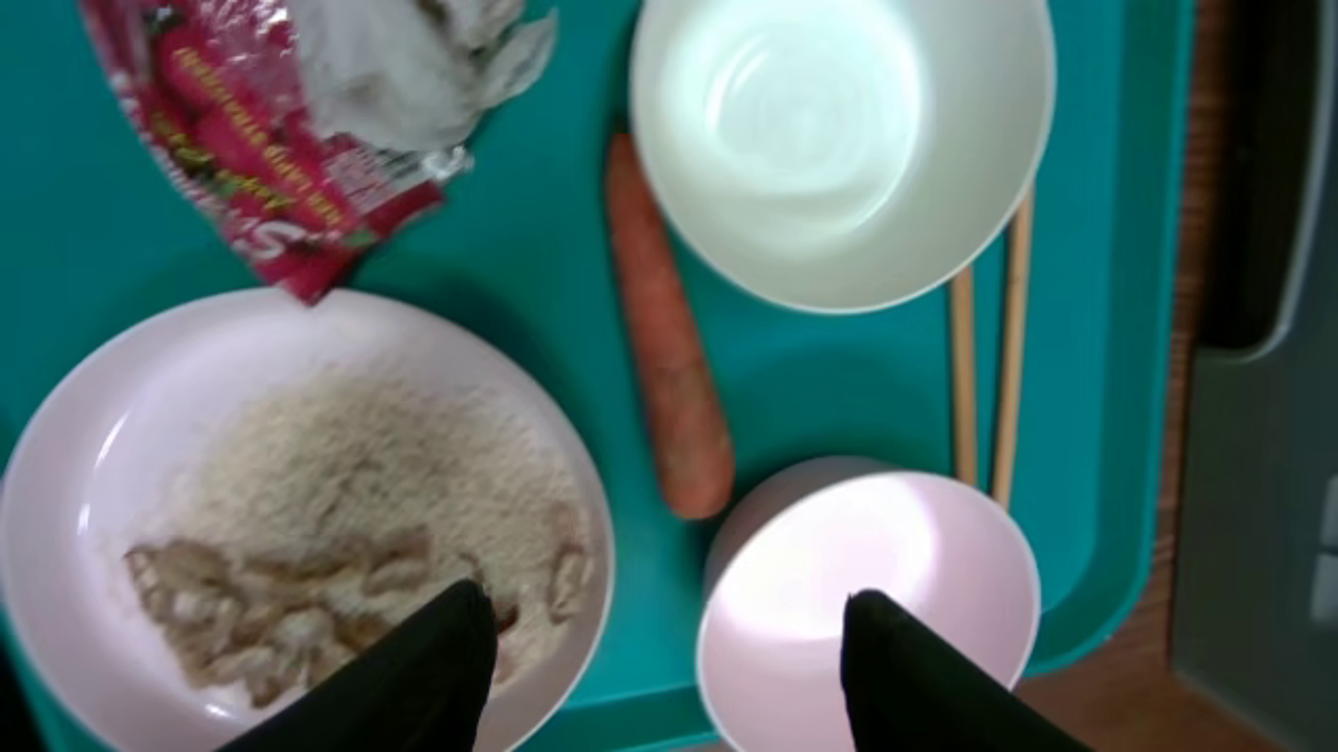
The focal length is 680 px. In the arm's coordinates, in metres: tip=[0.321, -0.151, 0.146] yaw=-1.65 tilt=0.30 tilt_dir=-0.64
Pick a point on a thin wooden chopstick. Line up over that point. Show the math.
Thin wooden chopstick: at (1010, 389)
Going straight down, the gripper lands at: (599, 389)
Offset right in the picture ≈ 0.157 m
Offset up in the picture ≈ -0.003 m
Picture right, in the arm's axes = (cos(yaw), sin(yaw)) = (cos(-1.65), sin(-1.65)) = (-0.079, -0.997)
Picture up, in the arm's axes = (-sin(yaw), cos(yaw)) = (0.997, -0.079)
Move = offset right × picture right + offset up × picture up = 0.157 × (-0.079, -0.997) + (-0.003) × (0.997, -0.079) = (-0.015, -0.156) m
New position = tip + move = (0.321, -0.151) + (-0.015, -0.156) = (0.306, -0.307) m
Distance to move = √((-0.015)² + (-0.156)²) = 0.157 m
Already lined up (within 0.02 m)? 0.157 ≥ 0.02, so no
